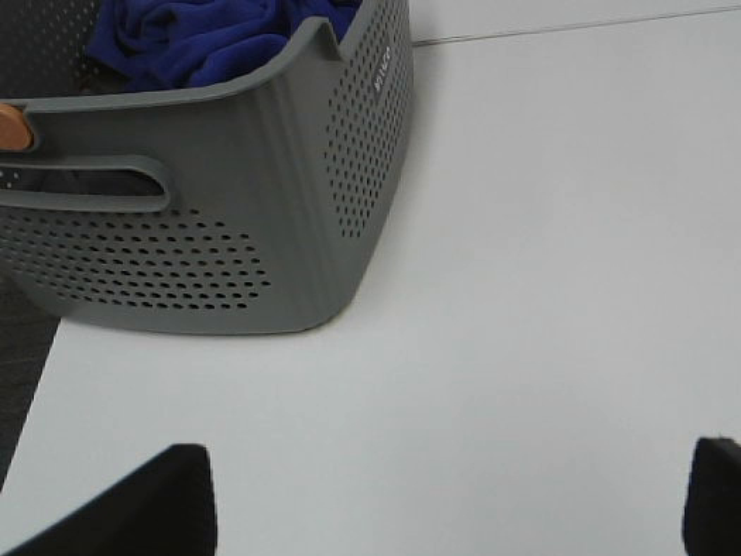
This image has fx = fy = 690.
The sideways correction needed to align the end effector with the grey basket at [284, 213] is 3.4 inches left.
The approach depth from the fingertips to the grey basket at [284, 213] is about 10.8 inches.
